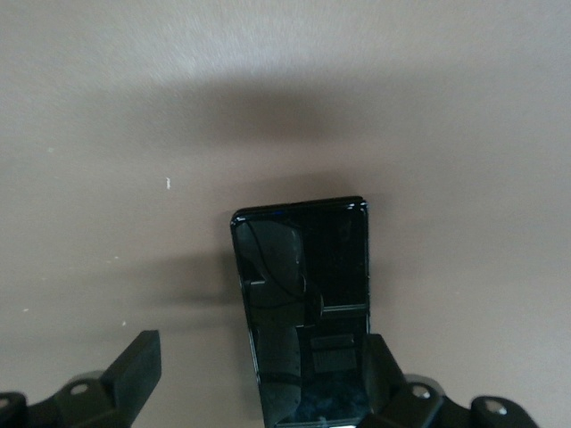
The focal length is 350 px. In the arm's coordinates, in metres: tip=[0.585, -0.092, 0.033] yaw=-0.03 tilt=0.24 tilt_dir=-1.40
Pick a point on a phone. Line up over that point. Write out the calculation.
Phone: pixel (303, 294)
Going straight down, the gripper lands at: (265, 304)
Offset right in the picture ≈ 0.022 m
Offset up in the picture ≈ 0.006 m
Picture right, in the arm's axes = (cos(yaw), sin(yaw)) = (cos(-0.03), sin(-0.03)) = (1.000, -0.030)
Picture up, in the arm's axes = (-sin(yaw), cos(yaw)) = (0.030, 1.000)
Move = offset right × picture right + offset up × picture up = 0.022 × (1.000, -0.030) + 0.006 × (0.030, 1.000) = (0.022, 0.005) m
Target = tip + move = (0.585, -0.092) + (0.022, 0.005) = (0.607, -0.087) m
Distance to move = √(0.022² + 0.005²) = 0.023 m
Lined up before moving (within 0.02 m)? 0.023 ≥ 0.02, so no
